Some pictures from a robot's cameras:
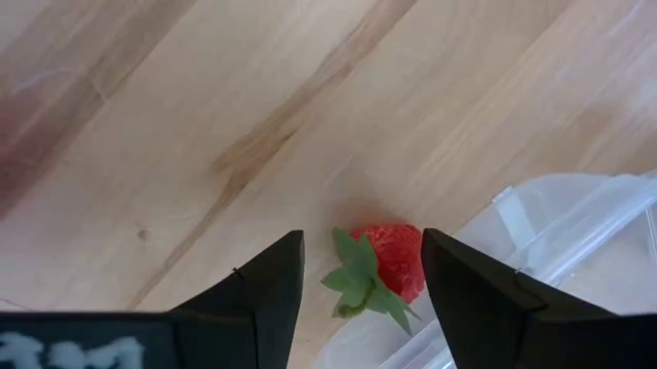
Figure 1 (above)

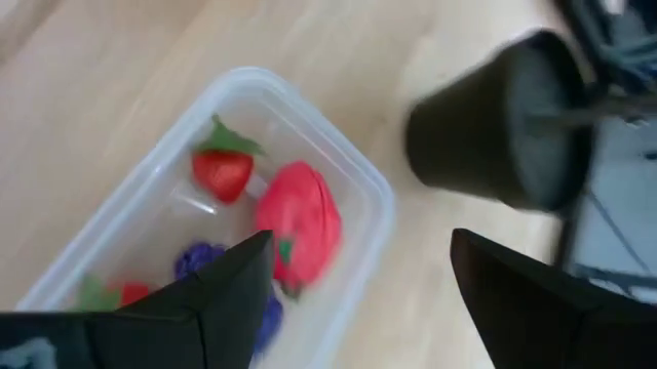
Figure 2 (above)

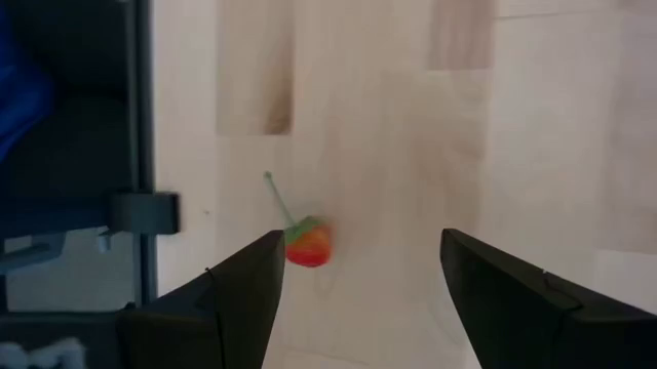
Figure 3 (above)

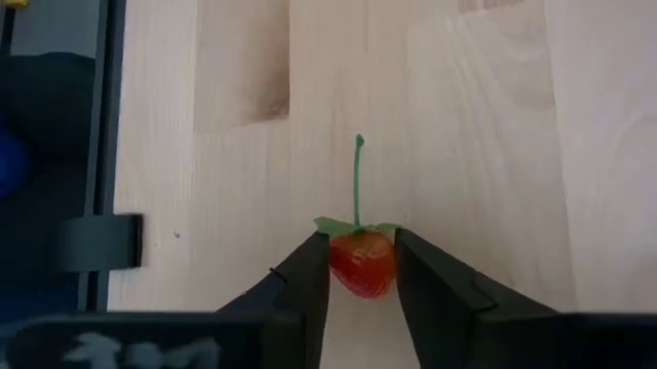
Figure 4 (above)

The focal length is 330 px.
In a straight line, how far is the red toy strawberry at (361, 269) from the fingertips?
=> 0.3 in
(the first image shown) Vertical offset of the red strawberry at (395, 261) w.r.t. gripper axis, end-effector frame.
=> 0.7 in down
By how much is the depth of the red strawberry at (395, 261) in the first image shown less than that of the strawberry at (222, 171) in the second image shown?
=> 1.4 in
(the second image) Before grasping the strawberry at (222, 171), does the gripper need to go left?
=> yes
